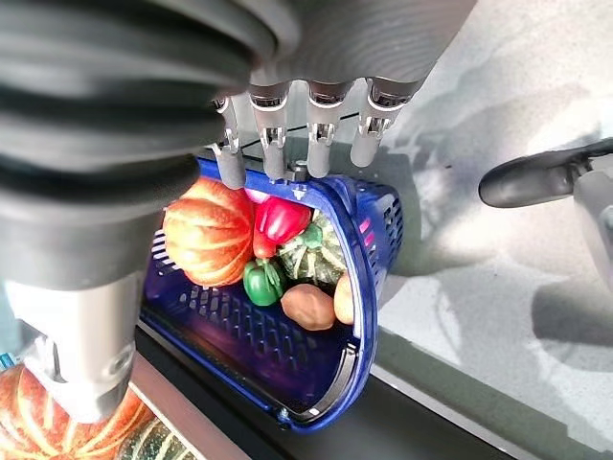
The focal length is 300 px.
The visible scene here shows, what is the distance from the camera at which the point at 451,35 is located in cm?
8.4

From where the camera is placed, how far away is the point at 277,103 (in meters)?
0.134

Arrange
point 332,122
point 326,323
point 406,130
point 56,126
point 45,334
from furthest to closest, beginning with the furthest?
point 406,130 > point 326,323 > point 332,122 > point 45,334 > point 56,126

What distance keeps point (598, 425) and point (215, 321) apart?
705 mm

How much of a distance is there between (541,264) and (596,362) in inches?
7.49

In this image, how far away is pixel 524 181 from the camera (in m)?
0.466

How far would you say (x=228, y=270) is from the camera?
0.548 meters

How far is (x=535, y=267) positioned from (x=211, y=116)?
64.3cm

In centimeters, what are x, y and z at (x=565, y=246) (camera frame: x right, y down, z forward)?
(44.6, 0.7, 50.0)

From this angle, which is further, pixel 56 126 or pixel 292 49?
pixel 292 49

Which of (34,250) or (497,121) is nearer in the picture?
(34,250)

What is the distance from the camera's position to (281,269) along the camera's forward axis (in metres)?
0.559

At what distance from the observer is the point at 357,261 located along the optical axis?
11.58 inches

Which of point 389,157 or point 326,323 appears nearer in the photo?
point 326,323

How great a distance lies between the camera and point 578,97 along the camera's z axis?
1.456 ft

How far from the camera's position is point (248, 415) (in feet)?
1.374

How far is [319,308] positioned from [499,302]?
351 millimetres

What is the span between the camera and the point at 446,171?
564 millimetres

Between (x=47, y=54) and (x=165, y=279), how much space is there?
24.06 inches

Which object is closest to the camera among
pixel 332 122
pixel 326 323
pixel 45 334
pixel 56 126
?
pixel 56 126

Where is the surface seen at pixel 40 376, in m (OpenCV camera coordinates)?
(-0.056, 0.030, 0.068)

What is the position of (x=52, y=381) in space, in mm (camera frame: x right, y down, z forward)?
(-55, 32, 70)

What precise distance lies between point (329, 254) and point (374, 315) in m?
0.213
